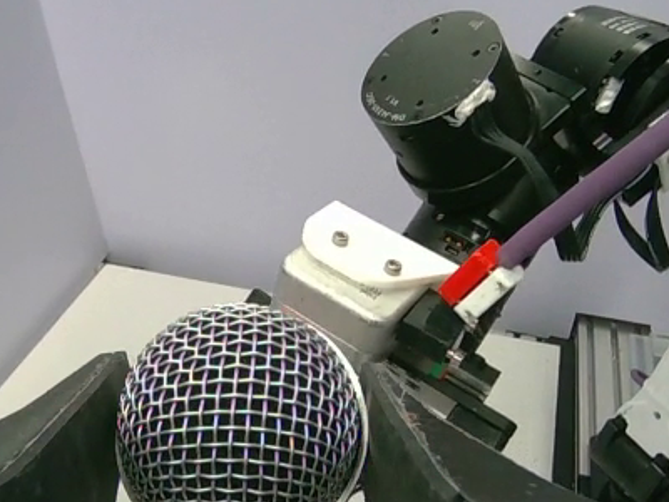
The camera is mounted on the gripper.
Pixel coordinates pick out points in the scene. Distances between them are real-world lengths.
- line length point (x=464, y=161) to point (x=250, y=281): 81.0 centimetres
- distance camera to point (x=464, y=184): 27.0 centimetres
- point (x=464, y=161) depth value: 26.0 centimetres
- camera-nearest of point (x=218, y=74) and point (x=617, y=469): point (x=617, y=469)
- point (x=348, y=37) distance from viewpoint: 78.4 centimetres
